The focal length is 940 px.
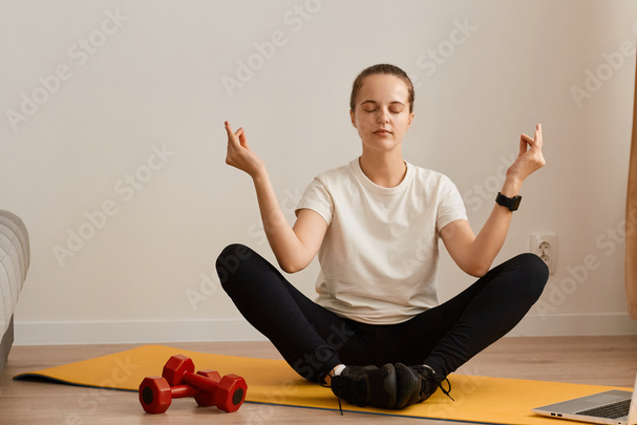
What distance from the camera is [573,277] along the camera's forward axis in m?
3.27

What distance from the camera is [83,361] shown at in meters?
2.70

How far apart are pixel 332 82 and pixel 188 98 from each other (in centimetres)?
47

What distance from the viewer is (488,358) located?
2.83 metres

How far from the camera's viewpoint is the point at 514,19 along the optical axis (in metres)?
3.19

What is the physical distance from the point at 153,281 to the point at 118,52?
29.0 inches

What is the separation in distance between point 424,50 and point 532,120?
1.45ft

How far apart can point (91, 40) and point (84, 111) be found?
0.22 m

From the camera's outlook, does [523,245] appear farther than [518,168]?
Yes

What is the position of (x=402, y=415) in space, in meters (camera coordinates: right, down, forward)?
(0.19, 0.45, 2.09)

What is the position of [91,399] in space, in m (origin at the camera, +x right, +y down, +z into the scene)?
(-0.55, 0.45, 2.27)

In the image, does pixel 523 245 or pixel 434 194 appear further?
pixel 523 245

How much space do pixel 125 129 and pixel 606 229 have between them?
167 cm

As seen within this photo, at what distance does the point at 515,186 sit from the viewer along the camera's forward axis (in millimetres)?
2195

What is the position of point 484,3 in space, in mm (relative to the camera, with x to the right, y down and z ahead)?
(557, -701, 3176)

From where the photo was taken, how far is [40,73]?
2.97m

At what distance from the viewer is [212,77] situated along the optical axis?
305 cm

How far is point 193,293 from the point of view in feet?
10.1

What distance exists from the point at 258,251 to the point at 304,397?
0.91 meters

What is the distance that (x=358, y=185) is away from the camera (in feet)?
7.81
